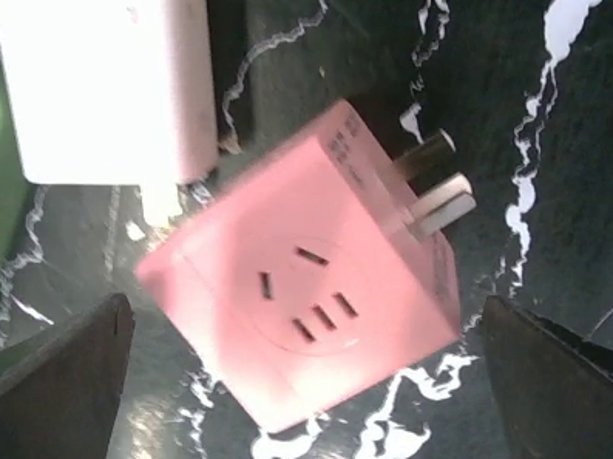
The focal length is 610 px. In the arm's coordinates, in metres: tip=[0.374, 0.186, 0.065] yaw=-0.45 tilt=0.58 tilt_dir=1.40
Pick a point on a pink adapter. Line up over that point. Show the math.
Pink adapter: pixel (308, 286)
Spot straight below the gripper: (304, 306)
Gap right in the picture ≈ 0.002 m
Gap up in the picture ≈ 0.008 m
Picture right, in the arm's axes = (cos(yaw), sin(yaw)) = (cos(-0.45), sin(-0.45)) = (0.900, -0.435)
Picture up, in the arm's axes = (-sin(yaw), cos(yaw)) = (0.435, 0.900)
Move = gap right · picture right + gap up · picture up = 0.002 · (0.900, -0.435) + 0.008 · (0.435, 0.900) = (0.005, 0.006) m
Target = tip + move = (0.374, 0.186) + (0.005, 0.006) = (0.379, 0.192) m
Length of the move = √(0.005² + 0.006²) = 0.008 m
Lined up to begin with (within 0.02 m)? 0.008 < 0.02, so yes
